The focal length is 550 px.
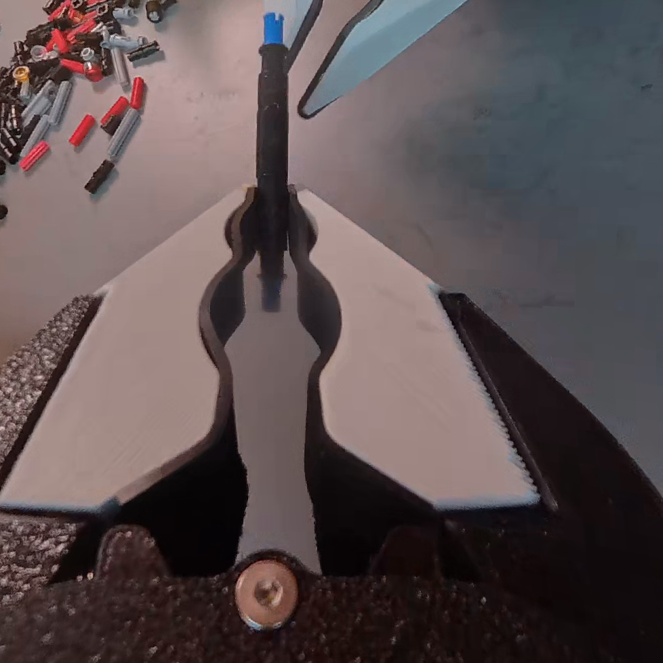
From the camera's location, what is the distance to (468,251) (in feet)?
0.58

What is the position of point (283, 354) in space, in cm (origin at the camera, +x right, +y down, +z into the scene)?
(-1.7, 0.6, 18.4)

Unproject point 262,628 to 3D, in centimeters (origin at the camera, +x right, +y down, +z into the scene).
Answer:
(-0.7, 2.7, 5.5)

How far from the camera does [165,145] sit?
21.9cm

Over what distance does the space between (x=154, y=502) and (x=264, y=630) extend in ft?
0.07

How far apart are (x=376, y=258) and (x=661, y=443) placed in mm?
98

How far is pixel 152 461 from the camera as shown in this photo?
0.07 metres

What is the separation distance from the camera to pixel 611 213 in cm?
17.1

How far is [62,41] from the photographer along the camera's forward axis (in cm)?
24.1

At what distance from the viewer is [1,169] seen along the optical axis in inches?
9.24

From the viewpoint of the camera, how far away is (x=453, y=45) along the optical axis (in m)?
0.20

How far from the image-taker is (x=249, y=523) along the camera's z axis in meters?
0.17

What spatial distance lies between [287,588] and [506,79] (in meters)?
0.19

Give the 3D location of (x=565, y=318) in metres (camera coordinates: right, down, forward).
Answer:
(0.067, -0.005, 0.166)

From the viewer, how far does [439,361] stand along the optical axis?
87 mm
